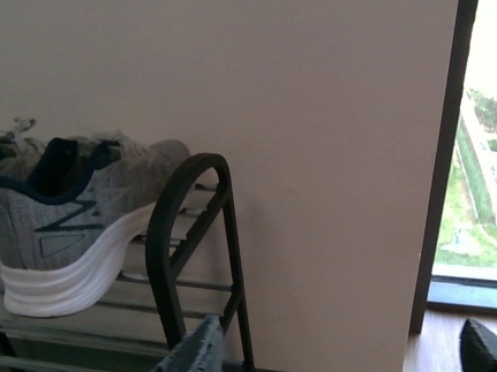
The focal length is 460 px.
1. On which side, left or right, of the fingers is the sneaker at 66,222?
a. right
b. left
b. left
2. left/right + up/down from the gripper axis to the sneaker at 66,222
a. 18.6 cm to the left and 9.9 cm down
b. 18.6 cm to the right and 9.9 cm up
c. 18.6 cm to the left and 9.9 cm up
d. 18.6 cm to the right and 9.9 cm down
a. 18.6 cm to the left and 9.9 cm down
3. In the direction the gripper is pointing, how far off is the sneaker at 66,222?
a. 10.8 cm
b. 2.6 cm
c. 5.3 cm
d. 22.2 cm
d. 22.2 cm
